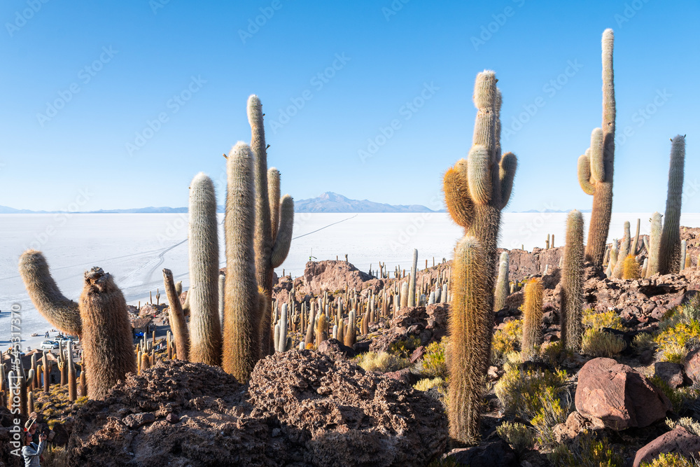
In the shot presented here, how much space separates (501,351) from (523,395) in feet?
9.16

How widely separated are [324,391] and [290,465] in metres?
0.70

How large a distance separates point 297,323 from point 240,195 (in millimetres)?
10123

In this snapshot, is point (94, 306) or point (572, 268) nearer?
point (94, 306)

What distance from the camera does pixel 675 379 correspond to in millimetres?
5164

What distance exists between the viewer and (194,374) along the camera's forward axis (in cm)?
351

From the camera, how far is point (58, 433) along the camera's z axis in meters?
4.74

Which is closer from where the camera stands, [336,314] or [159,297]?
[336,314]

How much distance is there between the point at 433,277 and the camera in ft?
66.4

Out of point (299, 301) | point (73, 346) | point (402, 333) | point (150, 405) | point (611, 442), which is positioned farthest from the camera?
point (299, 301)

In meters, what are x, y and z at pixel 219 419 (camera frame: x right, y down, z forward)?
(-0.85, 1.21, 2.87)

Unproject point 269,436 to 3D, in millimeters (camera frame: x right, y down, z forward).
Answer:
(-509, 1290, 2787)

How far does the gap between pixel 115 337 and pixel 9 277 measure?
28178 mm

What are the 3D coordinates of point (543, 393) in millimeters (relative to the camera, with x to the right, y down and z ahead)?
(2285, 1892, 5176)

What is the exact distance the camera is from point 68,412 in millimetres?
7441

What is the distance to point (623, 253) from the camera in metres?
16.0

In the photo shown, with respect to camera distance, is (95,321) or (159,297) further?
(159,297)

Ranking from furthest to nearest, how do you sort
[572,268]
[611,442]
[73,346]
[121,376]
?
[73,346] > [572,268] > [121,376] > [611,442]

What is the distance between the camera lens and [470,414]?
195 inches

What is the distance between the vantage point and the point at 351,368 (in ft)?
11.5

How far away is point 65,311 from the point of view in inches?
213

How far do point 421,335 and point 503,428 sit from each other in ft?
17.3

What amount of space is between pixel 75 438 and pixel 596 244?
1205cm
